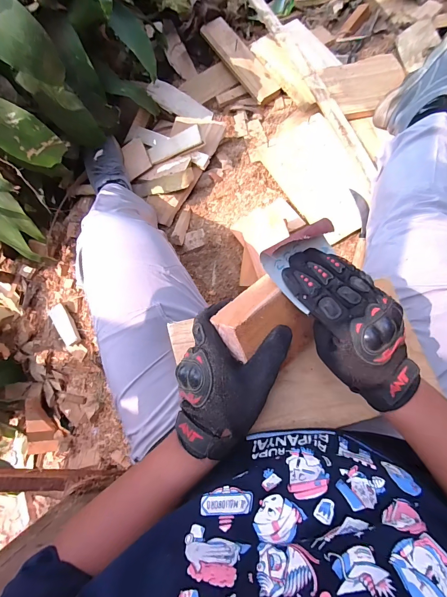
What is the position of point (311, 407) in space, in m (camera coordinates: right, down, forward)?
(0.114, 0.140, 0.403)

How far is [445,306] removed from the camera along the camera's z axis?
0.473m

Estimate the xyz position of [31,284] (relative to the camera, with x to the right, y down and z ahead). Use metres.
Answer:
(-0.555, -0.040, 0.901)

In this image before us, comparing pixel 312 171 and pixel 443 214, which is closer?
pixel 443 214

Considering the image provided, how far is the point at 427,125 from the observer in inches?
27.31

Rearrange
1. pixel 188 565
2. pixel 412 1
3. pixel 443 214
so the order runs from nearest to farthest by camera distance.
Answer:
pixel 188 565, pixel 443 214, pixel 412 1

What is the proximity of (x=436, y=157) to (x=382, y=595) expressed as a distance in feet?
2.474

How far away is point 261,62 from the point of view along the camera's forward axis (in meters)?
0.971

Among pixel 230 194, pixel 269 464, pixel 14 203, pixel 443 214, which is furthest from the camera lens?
pixel 230 194

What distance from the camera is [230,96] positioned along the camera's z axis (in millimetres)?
1019

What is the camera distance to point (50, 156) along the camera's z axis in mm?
594

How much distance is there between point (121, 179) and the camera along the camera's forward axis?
0.809 meters

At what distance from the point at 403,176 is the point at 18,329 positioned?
1073mm

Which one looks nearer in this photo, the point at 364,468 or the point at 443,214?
the point at 364,468

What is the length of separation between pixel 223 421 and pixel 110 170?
72.7cm

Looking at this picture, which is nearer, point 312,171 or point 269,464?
point 269,464

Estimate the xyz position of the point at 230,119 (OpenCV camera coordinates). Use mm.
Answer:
(23, -593, 1035)

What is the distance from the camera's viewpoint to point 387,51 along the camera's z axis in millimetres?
967

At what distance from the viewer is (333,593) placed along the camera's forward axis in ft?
0.677

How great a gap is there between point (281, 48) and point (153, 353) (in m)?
1.003

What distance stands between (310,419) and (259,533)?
0.534ft

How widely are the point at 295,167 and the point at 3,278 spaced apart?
84.5 cm

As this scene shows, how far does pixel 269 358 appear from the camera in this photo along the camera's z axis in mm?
317
